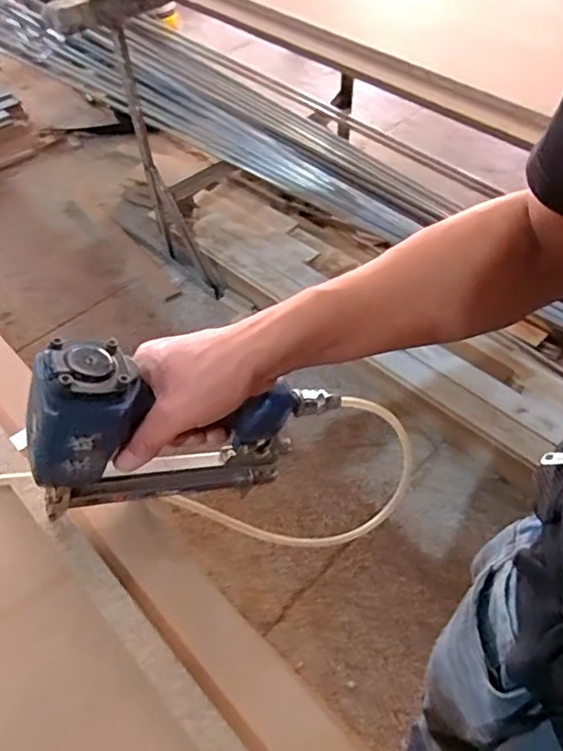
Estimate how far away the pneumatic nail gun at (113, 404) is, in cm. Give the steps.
Opposite edges: (27, 442), (340, 396)
Actual span ~ 26.9 cm
Span in the image = sqrt((340 - 27)**2 + (442 - 396)**2) = 316 px
Focal length ~ 590 px
Depth = focal length * actual span / span in the image = 590 * 26.9 / 316 = 50.2 cm
